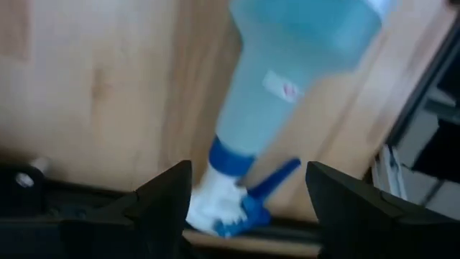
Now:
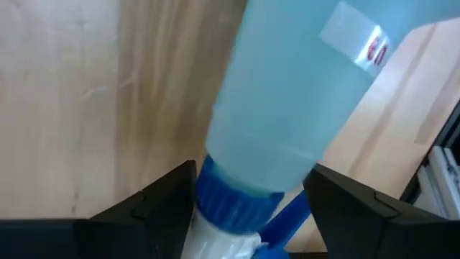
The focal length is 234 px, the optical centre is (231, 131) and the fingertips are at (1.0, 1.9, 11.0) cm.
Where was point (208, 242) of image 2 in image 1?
[211, 184]
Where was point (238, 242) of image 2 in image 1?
[228, 182]
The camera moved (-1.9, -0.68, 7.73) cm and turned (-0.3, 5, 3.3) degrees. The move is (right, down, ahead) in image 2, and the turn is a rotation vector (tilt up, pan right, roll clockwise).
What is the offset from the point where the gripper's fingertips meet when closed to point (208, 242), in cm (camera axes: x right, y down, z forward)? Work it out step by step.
Match in image 1: (211, 184)
Lens distortion: small
With the camera's turn undone = (211, 184) rotated by (0.3, -5, -3.3) degrees = (193, 185)
Shift in y = 185 − 242 = -57 px
Pixels from centre = 185 − 131 = 54 px
Depth = (focal length × move down − pixels from centre × move ahead) ÷ shift = (234 × (-0.68) − 54 × 7.73) ÷ (-57) = (-159.12 − 417.42) ÷ (-57) = -576.54 ÷ (-57) = 10.1 cm
Right of the camera = (x − centre x) × depth ÷ focal length = (208 − 231) × 10.1 ÷ 234 = -1.0 cm
Down from the camera = (y − centre y) × depth ÷ focal length = (242 − 131) × 10.1 ÷ 234 = 4.8 cm
From the fingertips = (right, down, depth) − fingertips = (-1.0, 4.8, 10.1) − (1.0, 1.9, 11.0) = (-2.0, 2.9, -0.9) cm
Between the fingers? no
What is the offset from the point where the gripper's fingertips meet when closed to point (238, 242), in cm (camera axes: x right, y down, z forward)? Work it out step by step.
Match in image 1: (228, 182)
Lens distortion: small
With the camera's turn undone = (228, 182) rotated by (0.3, -5, -3.3) degrees = (210, 182)
Shift in y = 182 − 242 = -60 px
Pixels from centre = 182 − 131 = 51 px
Depth = (focal length × move down − pixels from centre × move ahead) ÷ shift = (234 × (-0.68) − 51 × 7.73) ÷ (-60) = (-159.12 − 394.23) ÷ (-60) = -553.35 ÷ (-60) = 9.2 cm
Right of the camera = (x − centre x) × depth ÷ focal length = (238 − 231) × 9.2 ÷ 234 = 0.3 cm
Down from the camera = (y − centre y) × depth ÷ focal length = (242 − 131) × 9.2 ÷ 234 = 4.4 cm
From the fingertips = (right, down, depth) − fingertips = (0.3, 4.4, 9.2) − (1.0, 1.9, 11.0) = (-0.7, 2.5, -1.8) cm
Between the fingers? maybe
